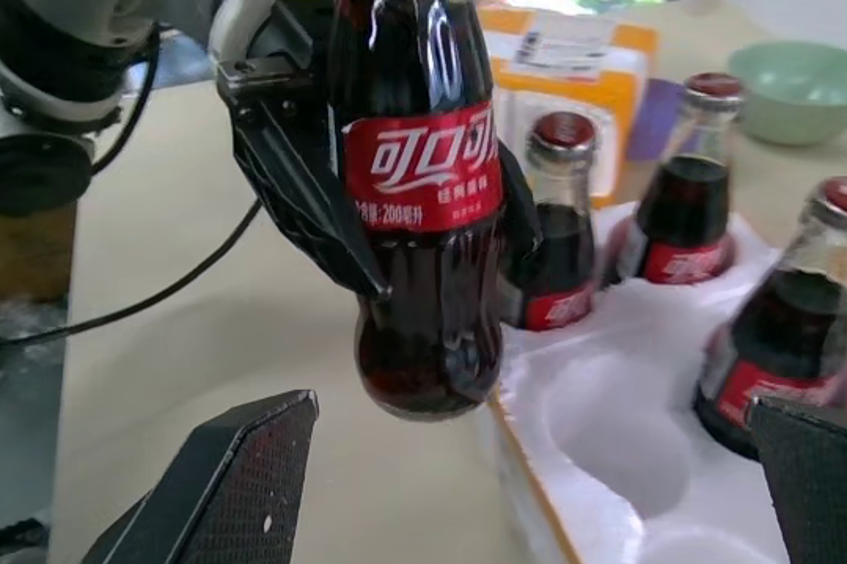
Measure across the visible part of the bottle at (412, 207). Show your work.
Real size ≈ 4.1 cm
Endpoints: (360, 213), (502, 198)
Size in the image = √((502 - 360)² + (213 - 198)²) = 143 px
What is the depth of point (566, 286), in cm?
27.9
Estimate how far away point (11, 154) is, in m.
0.281
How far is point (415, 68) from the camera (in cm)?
14.9
